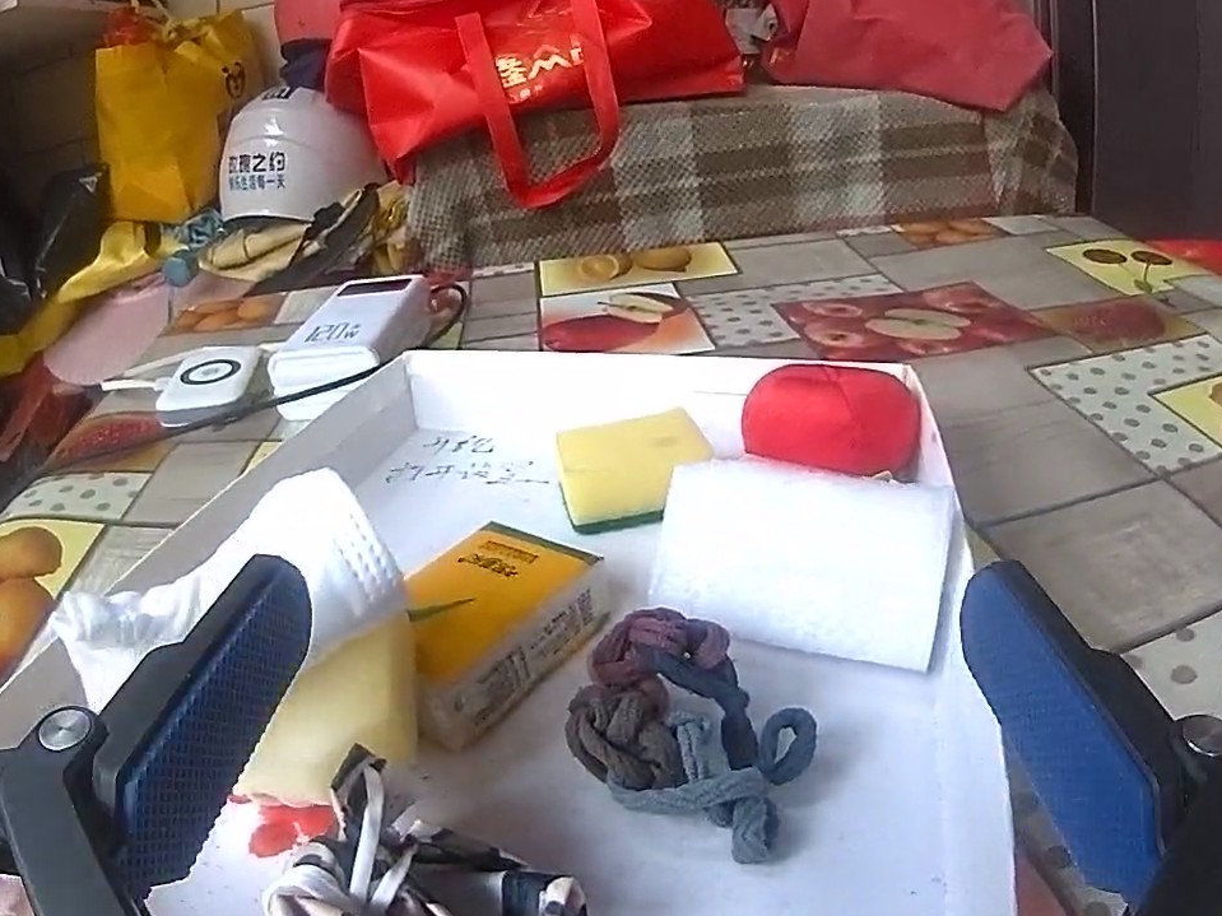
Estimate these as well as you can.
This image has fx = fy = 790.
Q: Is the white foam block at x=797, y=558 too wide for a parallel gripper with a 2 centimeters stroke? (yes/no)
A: Yes.
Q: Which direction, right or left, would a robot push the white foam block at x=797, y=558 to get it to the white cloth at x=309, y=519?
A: Left.
